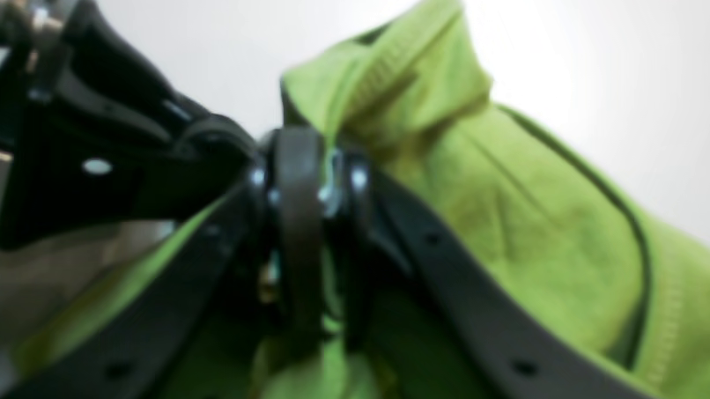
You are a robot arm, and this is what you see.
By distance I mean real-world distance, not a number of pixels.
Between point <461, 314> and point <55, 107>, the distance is 4 inches.
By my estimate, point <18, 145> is 4 inches from the camera.
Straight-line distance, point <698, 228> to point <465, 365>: 6 inches.
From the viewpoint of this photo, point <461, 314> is 3 inches away.
